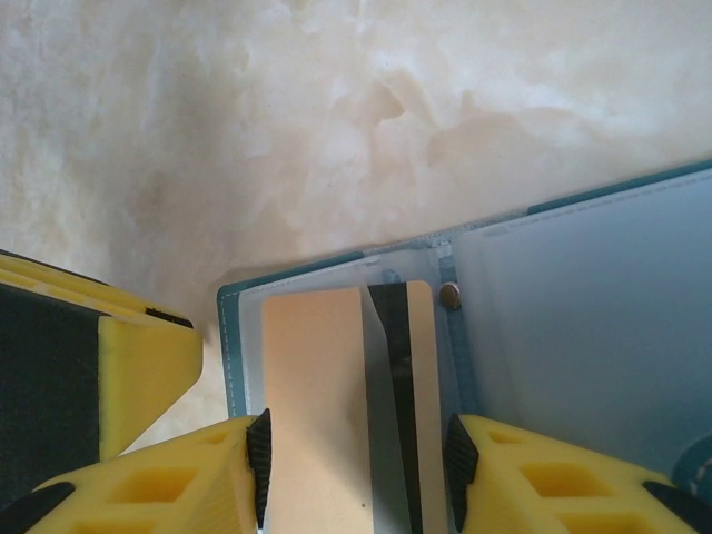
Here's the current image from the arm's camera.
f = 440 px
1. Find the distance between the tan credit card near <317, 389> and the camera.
roughly 0.112 m
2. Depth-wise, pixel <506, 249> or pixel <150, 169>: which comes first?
pixel <506, 249>
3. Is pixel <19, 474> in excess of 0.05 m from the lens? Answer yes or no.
yes
